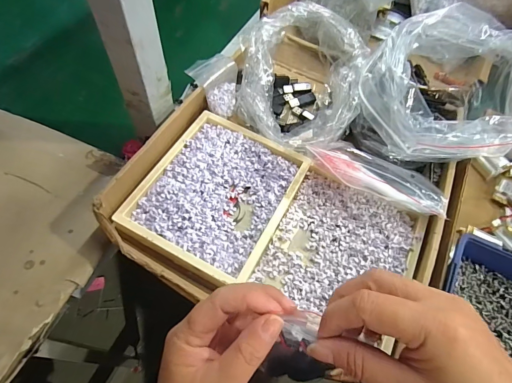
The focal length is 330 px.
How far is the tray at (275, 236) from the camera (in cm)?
39.1
